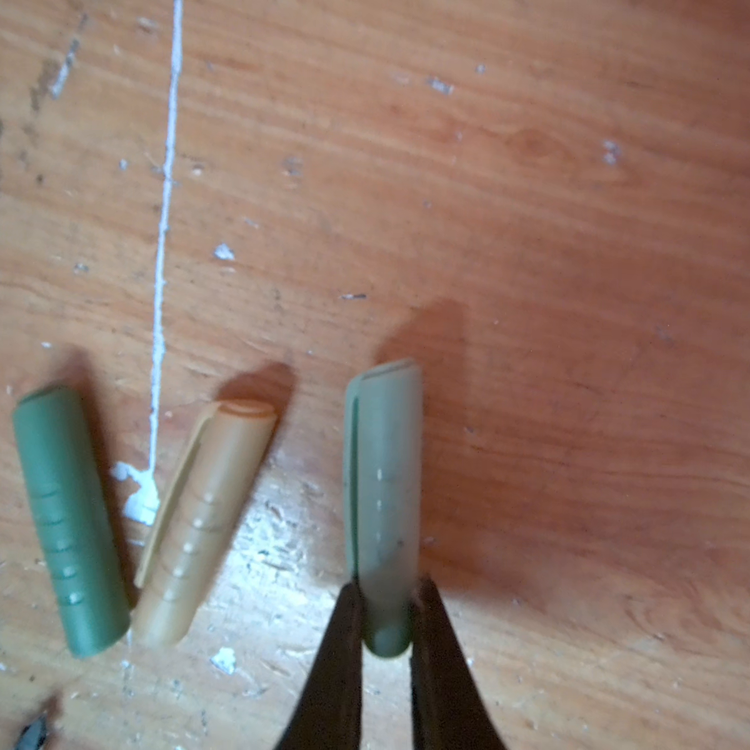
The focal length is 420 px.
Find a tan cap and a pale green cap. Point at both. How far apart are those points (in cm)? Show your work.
Tan cap: at (197, 526), depth ≈ 9.0 cm
Pale green cap: at (384, 485), depth ≈ 8.3 cm
Offset across the image ≈ 4.1 cm
Depth offset = 9.0 - 8.3 = 0.7 cm
Straight-line distance = sqrt(offset across the image^2 + depth offset^2) = sqrt(4.1^2 + 0.7^2) = 4.2 cm
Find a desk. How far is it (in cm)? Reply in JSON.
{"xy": [647, 260], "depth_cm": 8.8}
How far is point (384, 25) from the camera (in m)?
0.085
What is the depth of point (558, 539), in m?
0.099
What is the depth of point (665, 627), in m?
0.101
